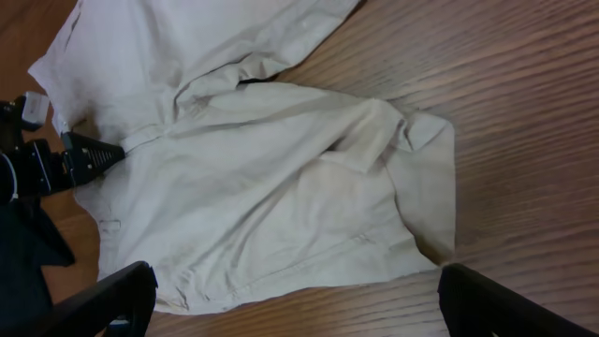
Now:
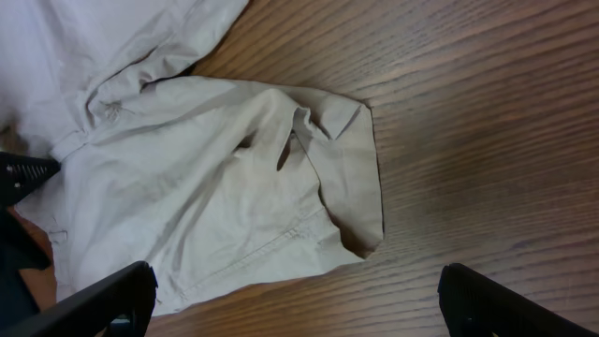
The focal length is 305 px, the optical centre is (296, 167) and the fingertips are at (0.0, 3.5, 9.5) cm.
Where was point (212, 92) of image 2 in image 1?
[303, 98]
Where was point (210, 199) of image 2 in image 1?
[280, 200]
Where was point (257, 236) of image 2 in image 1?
[324, 239]
